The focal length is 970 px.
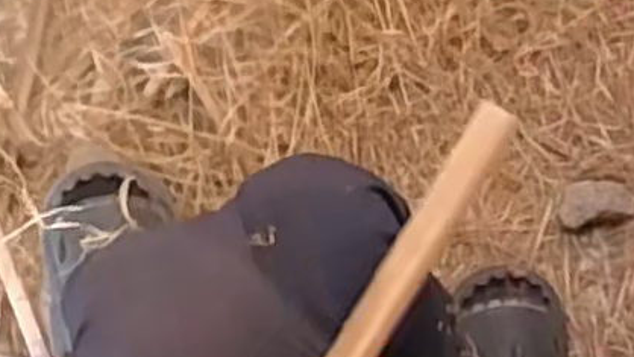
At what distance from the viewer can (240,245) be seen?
503mm

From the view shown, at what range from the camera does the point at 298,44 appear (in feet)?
3.322

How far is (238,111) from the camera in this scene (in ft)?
3.194

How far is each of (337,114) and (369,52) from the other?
7.6 centimetres

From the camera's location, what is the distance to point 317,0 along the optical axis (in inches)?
40.37

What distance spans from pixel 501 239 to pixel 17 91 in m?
0.522

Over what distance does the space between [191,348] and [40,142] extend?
62.2 centimetres

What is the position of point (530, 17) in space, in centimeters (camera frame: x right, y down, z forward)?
(23.0, -17.3, 106.4)

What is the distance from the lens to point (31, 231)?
0.970 metres

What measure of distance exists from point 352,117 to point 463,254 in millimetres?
181

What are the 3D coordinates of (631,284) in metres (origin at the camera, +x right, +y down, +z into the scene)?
(0.325, 0.110, 1.009)

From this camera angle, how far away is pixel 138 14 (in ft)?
3.353

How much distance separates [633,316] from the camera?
3.269 ft

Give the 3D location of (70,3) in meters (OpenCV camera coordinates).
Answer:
(-0.267, -0.189, 1.056)

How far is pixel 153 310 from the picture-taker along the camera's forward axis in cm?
43.6

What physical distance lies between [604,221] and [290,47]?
37.8cm

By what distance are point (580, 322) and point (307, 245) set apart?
20.78 inches

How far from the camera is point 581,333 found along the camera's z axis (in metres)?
0.982
